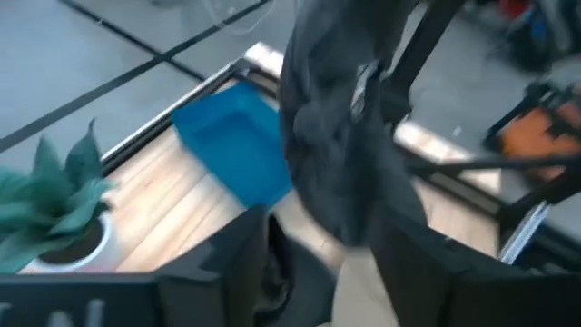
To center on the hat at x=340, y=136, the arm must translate right.
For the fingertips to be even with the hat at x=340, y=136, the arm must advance 45 millimeters.
